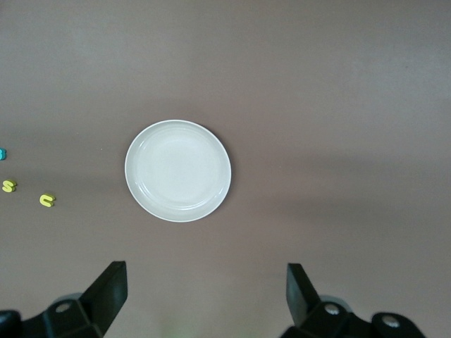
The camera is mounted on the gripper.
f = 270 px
- I'm aiming for the beige plate at 177,170: left or right from here? Reply in plain English.
- The side of the gripper that the beige plate at 177,170 is on is the left.
- tcp to the beige plate at 177,170 along the approach axis, how far
[centimetres] Reply in plain English.
- Along the gripper's pointing direction, the beige plate at 177,170 lies ahead of the fingertips by 36.9 centimetres.
